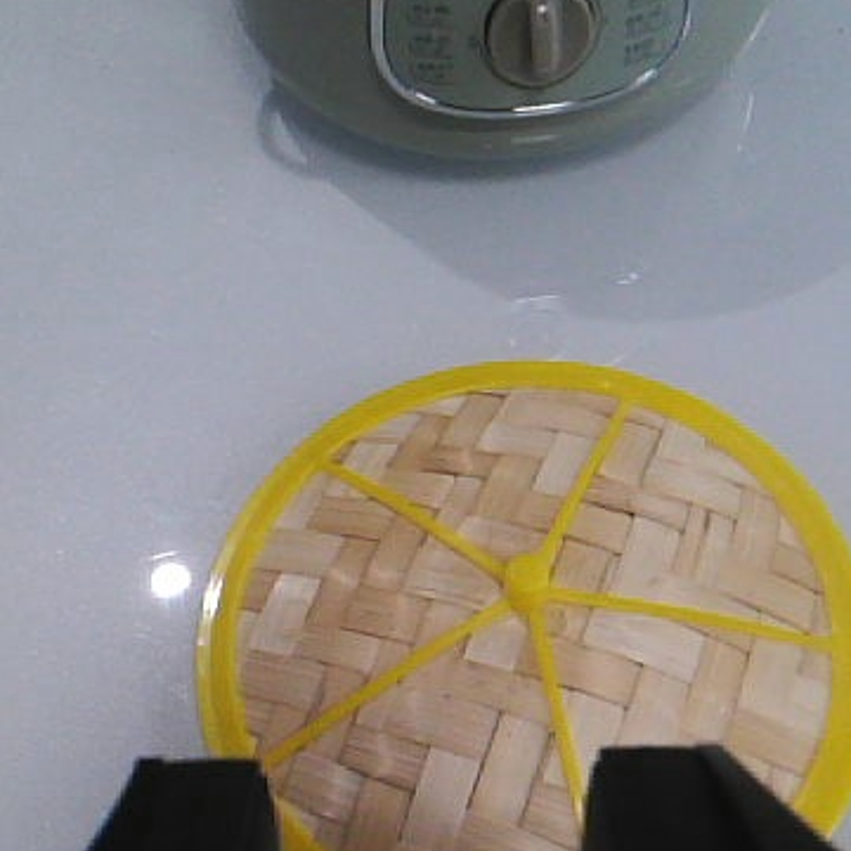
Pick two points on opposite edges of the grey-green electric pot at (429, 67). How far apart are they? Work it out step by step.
True size ≈ 19.1 cm
Opposite edges: (275, 70), (722, 70)
Size in the image = 722 - 275 = 447 px
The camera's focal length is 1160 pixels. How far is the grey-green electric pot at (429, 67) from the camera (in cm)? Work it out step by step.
Depth = focal length × true size / size in the image = 1160 × 19.1 / 447 = 49.6 cm
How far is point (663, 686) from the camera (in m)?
0.355
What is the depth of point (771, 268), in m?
0.484
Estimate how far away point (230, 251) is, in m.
0.508
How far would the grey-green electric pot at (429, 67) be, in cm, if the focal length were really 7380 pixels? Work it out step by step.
Depth = focal length × true size / size in the image = 7380 × 19.1 / 447 = 315.3 cm
